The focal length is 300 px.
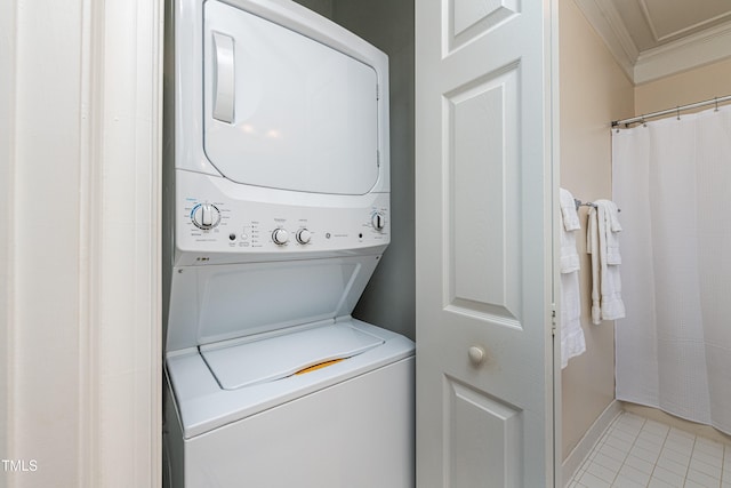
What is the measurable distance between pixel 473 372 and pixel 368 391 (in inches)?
13.6

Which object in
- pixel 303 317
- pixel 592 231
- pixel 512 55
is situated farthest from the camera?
pixel 592 231

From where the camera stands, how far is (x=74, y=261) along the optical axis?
0.41 metres

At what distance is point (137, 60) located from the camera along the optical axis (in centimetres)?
47

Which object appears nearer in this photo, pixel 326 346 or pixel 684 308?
pixel 326 346

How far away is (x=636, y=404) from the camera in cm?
228

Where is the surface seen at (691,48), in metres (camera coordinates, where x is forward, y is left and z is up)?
(2.16, -2.34, 1.40)

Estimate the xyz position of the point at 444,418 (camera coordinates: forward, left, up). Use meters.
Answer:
(1.04, -0.27, -0.60)

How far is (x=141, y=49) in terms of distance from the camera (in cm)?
48

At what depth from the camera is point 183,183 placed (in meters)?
0.79

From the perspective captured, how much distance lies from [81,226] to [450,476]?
1.24 meters

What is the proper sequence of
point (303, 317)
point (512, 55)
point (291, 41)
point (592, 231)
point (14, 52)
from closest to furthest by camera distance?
point (14, 52) < point (512, 55) < point (291, 41) < point (303, 317) < point (592, 231)

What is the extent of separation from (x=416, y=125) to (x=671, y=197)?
7.35ft

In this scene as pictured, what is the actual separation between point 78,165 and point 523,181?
921 millimetres

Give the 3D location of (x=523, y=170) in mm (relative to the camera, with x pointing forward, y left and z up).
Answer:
(819, -429, 198)

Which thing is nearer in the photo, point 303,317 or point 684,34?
point 303,317

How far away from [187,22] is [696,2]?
2.83 metres

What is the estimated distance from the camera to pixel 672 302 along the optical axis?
213 cm

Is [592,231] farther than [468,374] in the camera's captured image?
Yes

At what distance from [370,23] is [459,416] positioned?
189cm

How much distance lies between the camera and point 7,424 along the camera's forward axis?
1.18 ft

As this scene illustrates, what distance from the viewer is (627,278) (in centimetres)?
232

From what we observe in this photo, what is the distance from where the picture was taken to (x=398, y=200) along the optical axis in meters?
1.47
